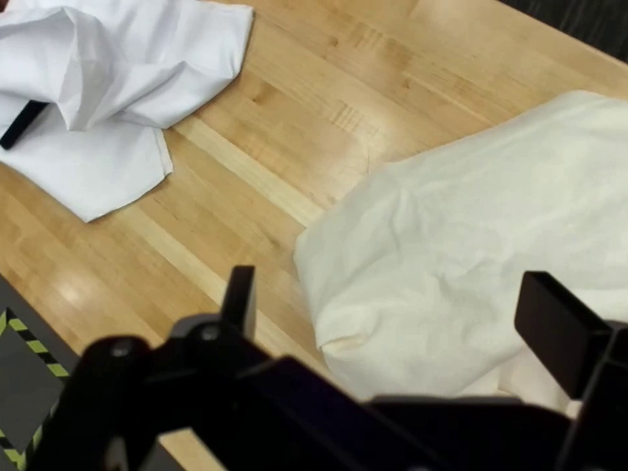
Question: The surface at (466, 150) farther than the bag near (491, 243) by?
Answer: 7.1cm.

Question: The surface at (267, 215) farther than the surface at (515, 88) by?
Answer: 7.1cm.

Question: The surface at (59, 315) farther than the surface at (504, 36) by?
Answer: 15.4cm.

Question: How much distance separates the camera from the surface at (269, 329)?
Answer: 52.3cm.

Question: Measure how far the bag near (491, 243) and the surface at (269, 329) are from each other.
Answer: 27.4cm.

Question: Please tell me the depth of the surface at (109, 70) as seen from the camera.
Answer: 52.7cm.

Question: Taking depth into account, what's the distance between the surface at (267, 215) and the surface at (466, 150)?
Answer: 22.3cm.

